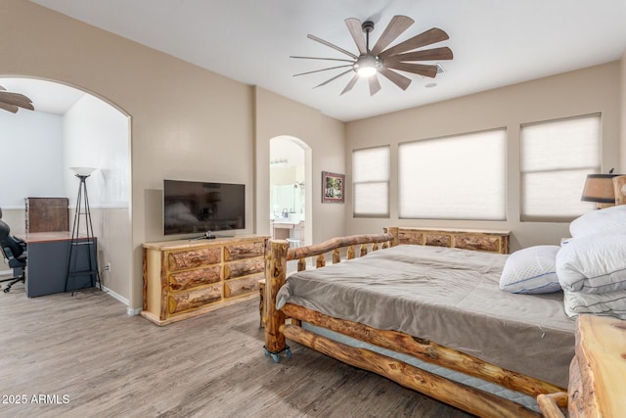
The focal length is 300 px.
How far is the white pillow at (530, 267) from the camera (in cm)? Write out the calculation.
Opposite edges: (499, 285), (560, 286)
Real span ~ 35.3 cm
Apparent span = sqrt((560 - 499)**2 + (286 - 285)**2) = 61 px
Distance from the camera = focal length * real span / apparent span = 300 * 35.3 / 61 = 173.6 cm
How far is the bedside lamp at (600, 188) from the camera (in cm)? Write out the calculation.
Opposite edges: (581, 199), (620, 175)
Real span ~ 45.9 cm
Apparent span = sqrt((620 - 581)**2 + (199 - 175)**2) = 46 px
Distance from the camera = focal length * real span / apparent span = 300 * 45.9 / 46 = 299.3 cm
